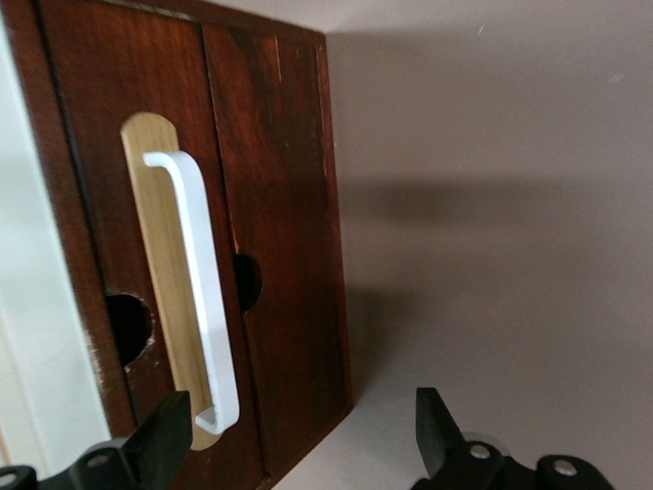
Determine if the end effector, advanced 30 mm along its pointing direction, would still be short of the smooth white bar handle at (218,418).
yes
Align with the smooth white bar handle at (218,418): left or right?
left
